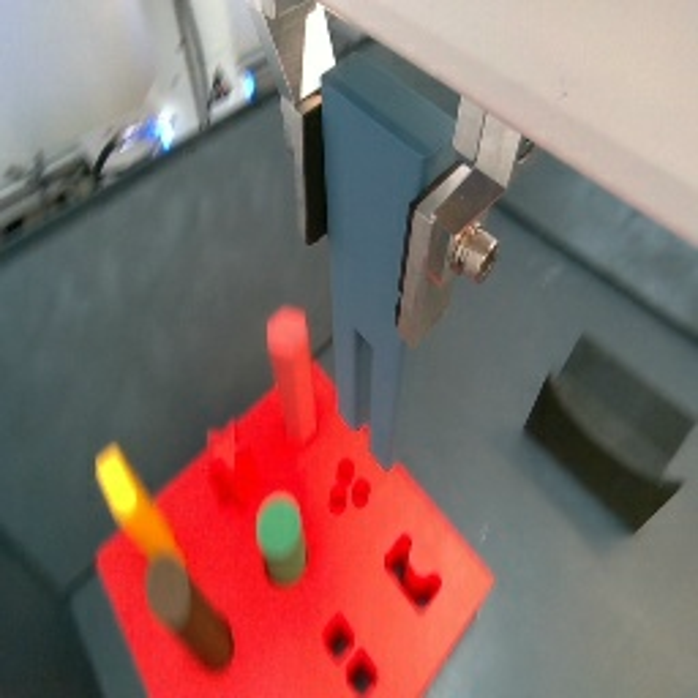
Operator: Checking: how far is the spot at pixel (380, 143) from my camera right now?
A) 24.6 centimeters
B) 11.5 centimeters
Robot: B)
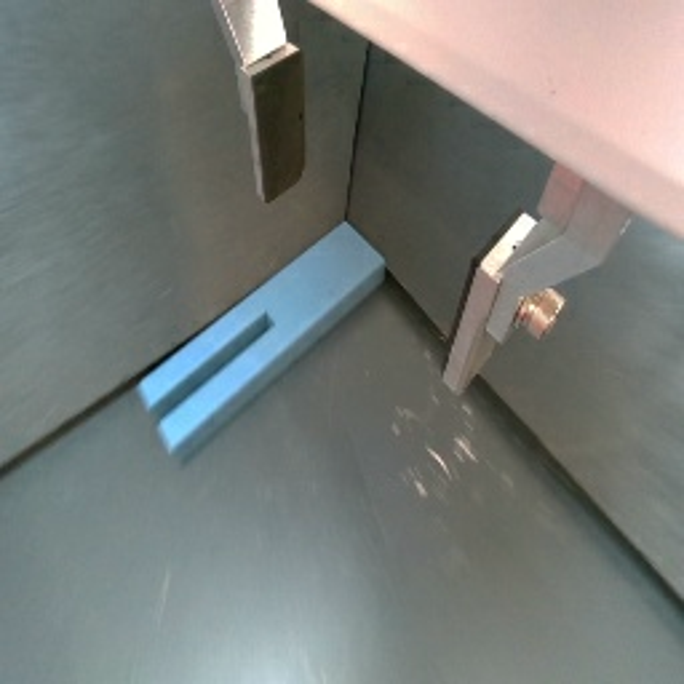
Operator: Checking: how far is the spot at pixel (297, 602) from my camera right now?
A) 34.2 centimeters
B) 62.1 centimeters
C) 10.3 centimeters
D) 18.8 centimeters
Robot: D)
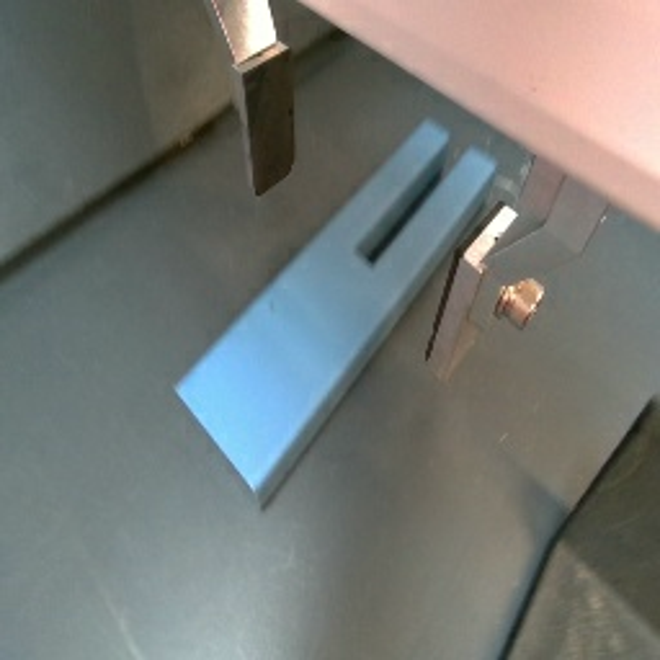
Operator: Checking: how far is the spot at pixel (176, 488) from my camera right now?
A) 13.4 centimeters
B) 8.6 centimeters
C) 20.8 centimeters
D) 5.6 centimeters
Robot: A)
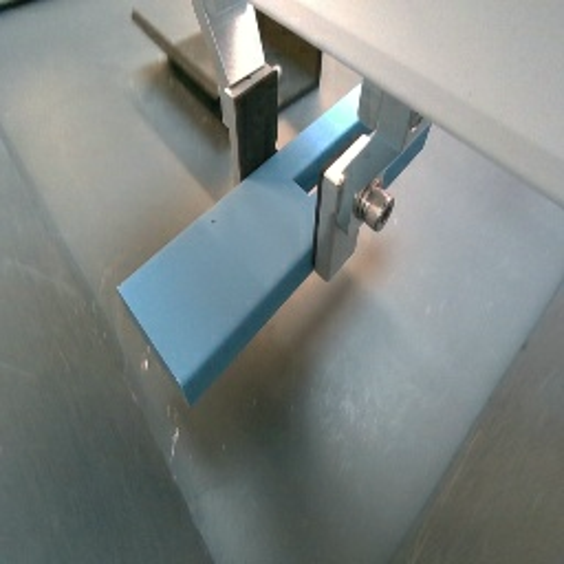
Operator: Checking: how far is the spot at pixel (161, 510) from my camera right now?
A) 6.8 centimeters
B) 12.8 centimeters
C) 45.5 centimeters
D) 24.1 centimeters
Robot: B)
